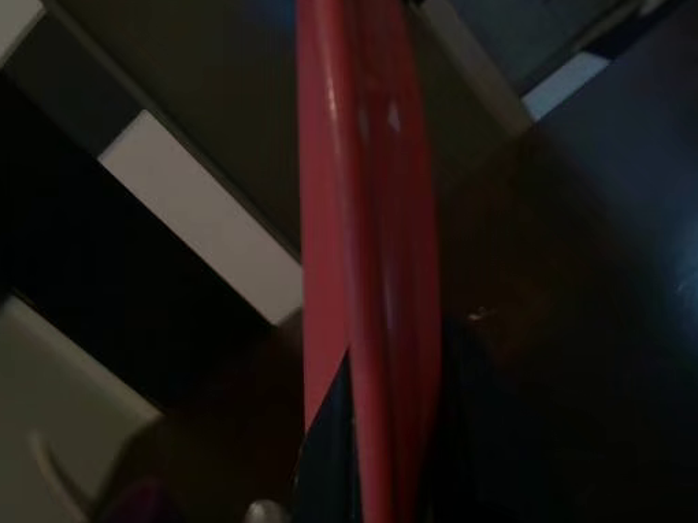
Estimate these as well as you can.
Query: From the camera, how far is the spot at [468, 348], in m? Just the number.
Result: 0.089
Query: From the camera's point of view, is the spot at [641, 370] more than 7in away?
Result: Yes
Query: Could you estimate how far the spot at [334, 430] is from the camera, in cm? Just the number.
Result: 7.4
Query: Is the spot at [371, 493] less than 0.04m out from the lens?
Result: No
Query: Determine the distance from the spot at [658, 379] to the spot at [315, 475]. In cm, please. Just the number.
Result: 25.3
